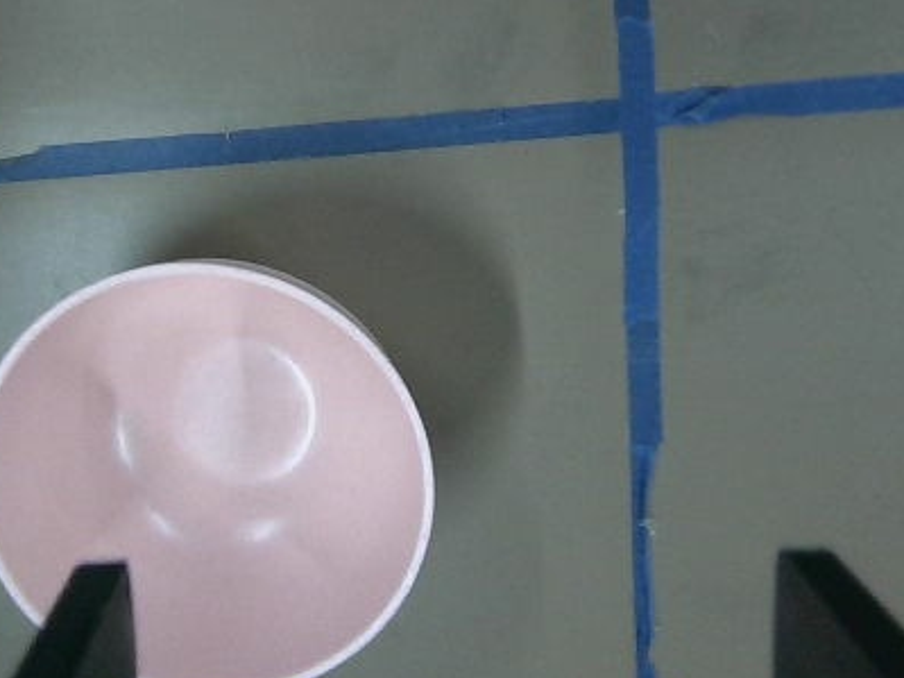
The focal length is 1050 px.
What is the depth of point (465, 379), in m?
0.315
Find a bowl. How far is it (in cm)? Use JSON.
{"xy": [195, 422], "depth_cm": 31.6}
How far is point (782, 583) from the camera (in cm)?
14.3
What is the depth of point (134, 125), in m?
0.303
